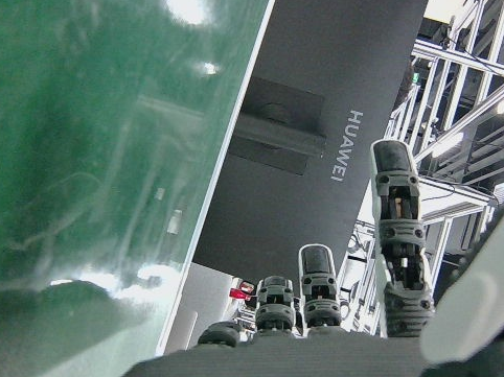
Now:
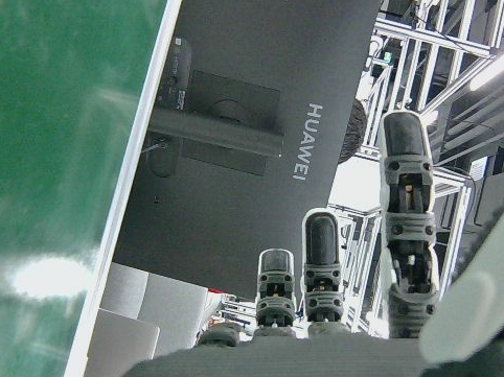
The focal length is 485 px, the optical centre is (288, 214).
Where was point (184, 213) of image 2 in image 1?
[226, 207]
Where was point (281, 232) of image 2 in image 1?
[316, 230]
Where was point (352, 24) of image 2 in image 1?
[395, 38]
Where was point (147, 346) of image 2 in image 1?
[185, 330]
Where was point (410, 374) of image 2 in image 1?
on the gripper
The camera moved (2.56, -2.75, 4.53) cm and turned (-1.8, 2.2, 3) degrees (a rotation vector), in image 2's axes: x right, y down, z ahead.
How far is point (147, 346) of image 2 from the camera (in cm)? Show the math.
Match in image 1: (185, 330)
Lens distortion: small
Without the rotation = (185, 330) rotated by (1.8, -2.2, -3) degrees = (172, 321)
Disparity in x = 172 - 147 = 25 px
Pixels from centre = 172 - 288 = -116 px
Depth = (focal length * move right - pixels from centre * move ahead) / disparity = (485 * 2.56 - (-116) * 4.53) / 25 = (1241.6 - (-525.48)) / 25 = 1767.08 / 25 = 70.7 cm
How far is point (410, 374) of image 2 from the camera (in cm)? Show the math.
Match in image 1: it moves with the camera, so can't triangulate
Depth: about 8.1 cm
